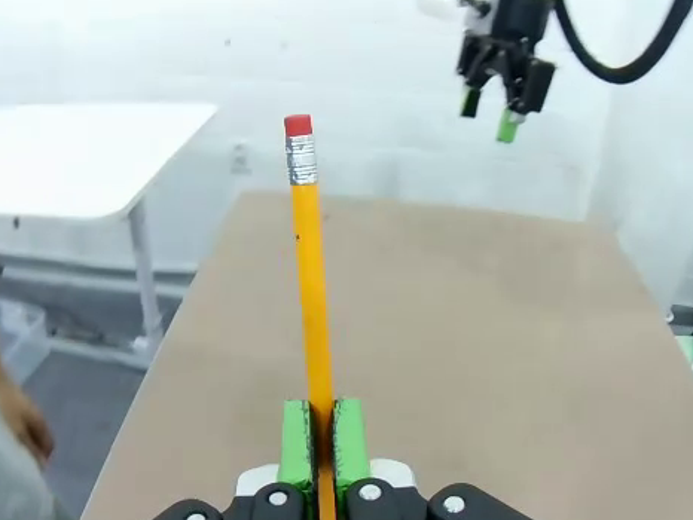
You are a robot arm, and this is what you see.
(1) If I'm looking through this camera, how far away is the spot at pixel (x=647, y=351)?
Solution: Roughly 1.8ft.
(2) Does the spot at pixel (x=516, y=232) fall at a range of less than 6ft from the camera?
Solution: Yes.
(3) In this photo, does the spot at pixel (x=342, y=180) lie less than 4ft from the point the shot was taken from?
Solution: No.
(4) Estimate how far from the lens the spot at pixel (x=674, y=219) is.
Solution: Roughly 5.7ft.
(5) Please give distance of the spot at pixel (x=674, y=219) from the spot at pixel (x=516, y=232).
Solution: Roughly 4.5ft.
